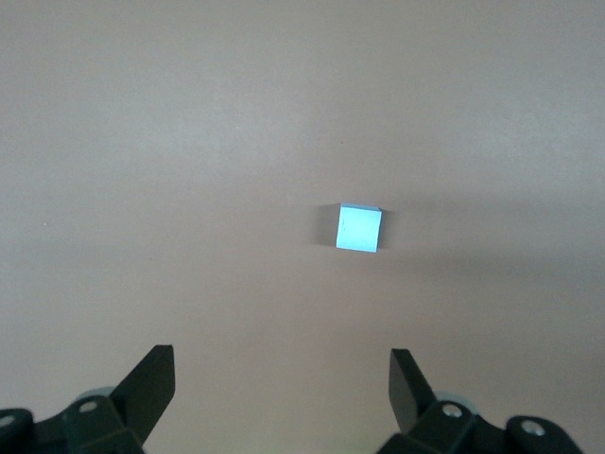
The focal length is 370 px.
how much do we translate the arm in the plane perpendicular to the gripper's axis to target the blue block
[cm] Format: JSON Use signs: + is right and up.
Answer:
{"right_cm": 8.9, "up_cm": 4.3}
Would the blue block remain out ahead of the end effector after it moves 20 centimeters forward? Format: JSON
Answer:
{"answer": true}
